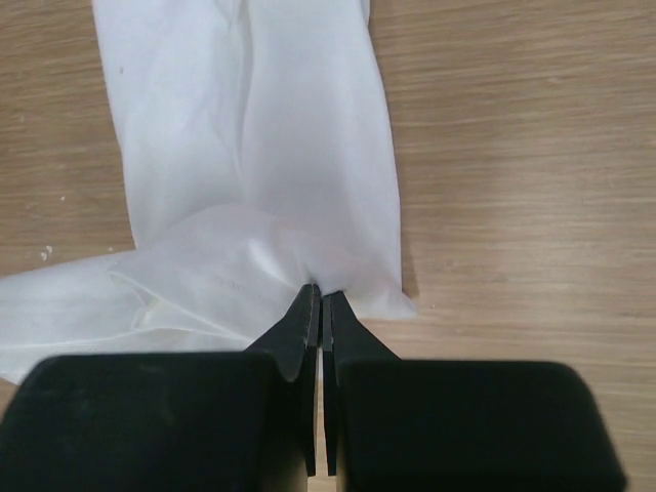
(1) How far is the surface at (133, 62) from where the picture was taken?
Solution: About 28.7 cm.
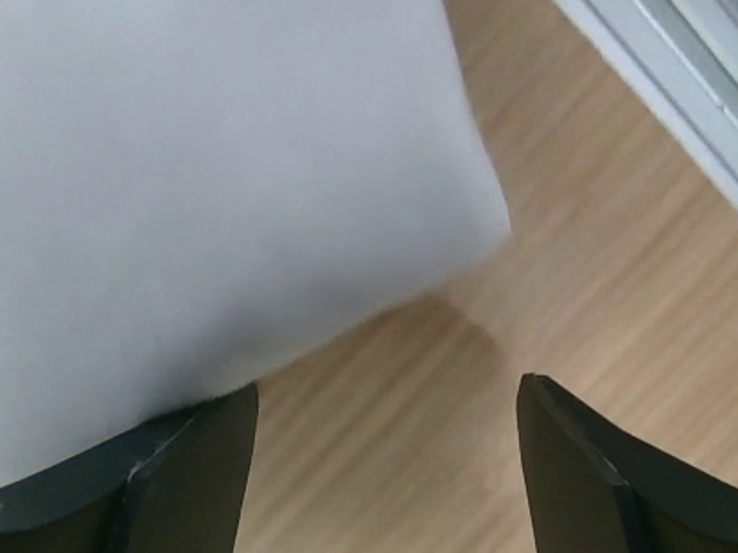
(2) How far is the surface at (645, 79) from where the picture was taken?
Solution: About 15.9 cm.
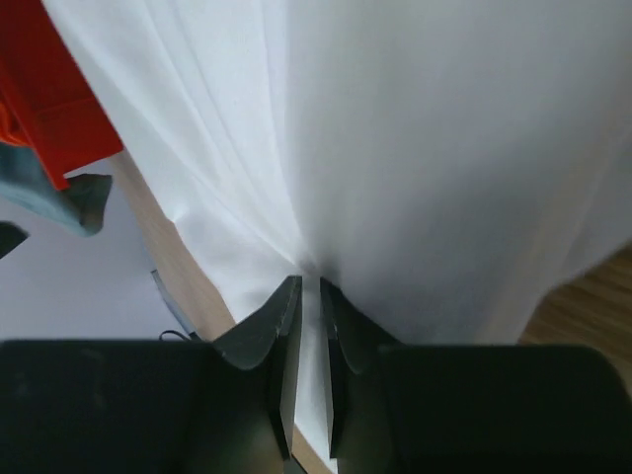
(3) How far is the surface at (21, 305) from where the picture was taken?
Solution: About 67.1 cm.
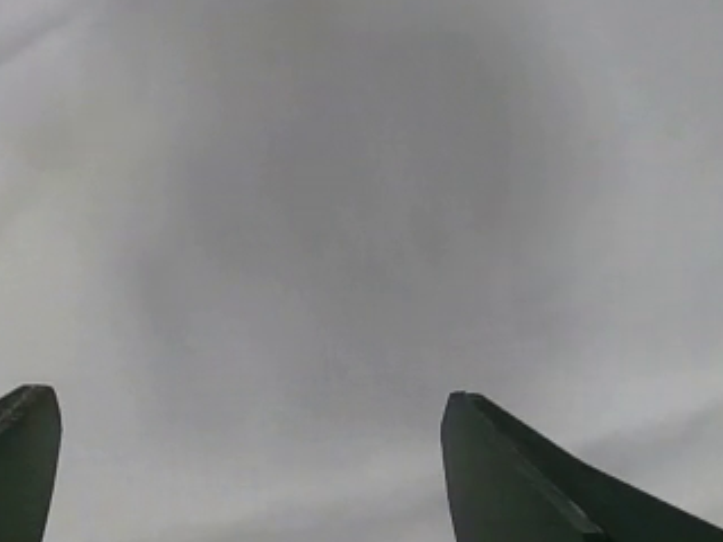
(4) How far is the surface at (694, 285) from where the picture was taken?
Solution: About 16.9 cm.
